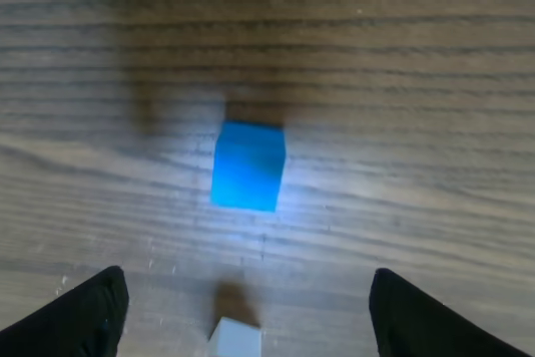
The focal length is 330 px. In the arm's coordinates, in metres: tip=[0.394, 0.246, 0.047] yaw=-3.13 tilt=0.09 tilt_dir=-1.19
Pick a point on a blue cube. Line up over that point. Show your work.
Blue cube: at (249, 164)
Going straight down, the gripper lands at: (256, 194)
Gap right in the image ≈ -0.003 m
Gap up in the image ≈ 0.025 m
Image right, in the arm's axes = (cos(yaw), sin(yaw)) = (cos(-3.13), sin(-3.13)) = (-1.000, -0.012)
Image up, in the arm's axes = (-sin(yaw), cos(yaw)) = (0.012, -1.000)
Move = gap right · image right + gap up · image up = -0.003 · (-1.000, -0.012) + 0.025 · (0.012, -1.000) = (0.003, -0.025) m
New position = tip + move = (0.394, 0.246) + (0.003, -0.025) = (0.397, 0.221) m
Length of the move = √(0.003² + (-0.025)²) = 0.025 m
Lined up before the move (within 0.02 m)? 0.025 ≥ 0.02, so no
